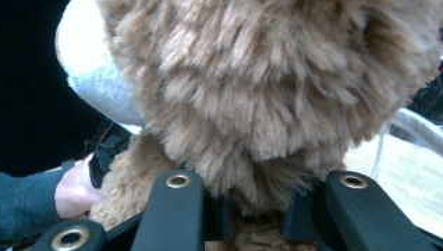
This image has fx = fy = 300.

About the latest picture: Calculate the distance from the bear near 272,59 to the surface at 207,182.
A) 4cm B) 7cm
A)
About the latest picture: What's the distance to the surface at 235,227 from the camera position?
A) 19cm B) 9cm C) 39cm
B)
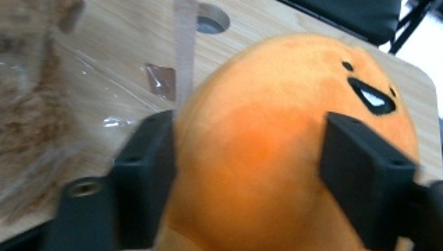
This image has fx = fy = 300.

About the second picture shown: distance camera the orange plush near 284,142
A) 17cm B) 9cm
B)
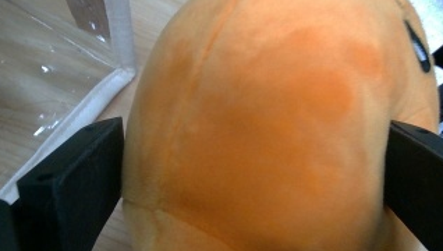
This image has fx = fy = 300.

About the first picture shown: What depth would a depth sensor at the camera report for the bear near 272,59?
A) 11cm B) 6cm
B)
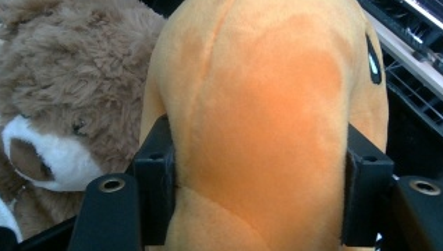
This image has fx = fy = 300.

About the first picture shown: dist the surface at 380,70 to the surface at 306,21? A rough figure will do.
2cm
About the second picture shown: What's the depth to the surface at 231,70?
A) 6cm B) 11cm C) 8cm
B)
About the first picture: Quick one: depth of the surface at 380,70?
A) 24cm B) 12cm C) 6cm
C)
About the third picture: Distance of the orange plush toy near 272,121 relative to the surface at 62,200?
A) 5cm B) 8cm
A)
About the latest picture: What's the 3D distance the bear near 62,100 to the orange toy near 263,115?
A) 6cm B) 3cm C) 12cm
C)
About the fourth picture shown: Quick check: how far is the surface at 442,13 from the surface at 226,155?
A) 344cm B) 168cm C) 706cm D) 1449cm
B)
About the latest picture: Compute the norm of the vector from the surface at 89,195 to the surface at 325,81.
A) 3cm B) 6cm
B)
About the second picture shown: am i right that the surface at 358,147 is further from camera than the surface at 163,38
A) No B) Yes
A)
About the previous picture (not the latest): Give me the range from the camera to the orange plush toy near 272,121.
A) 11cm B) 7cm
B)
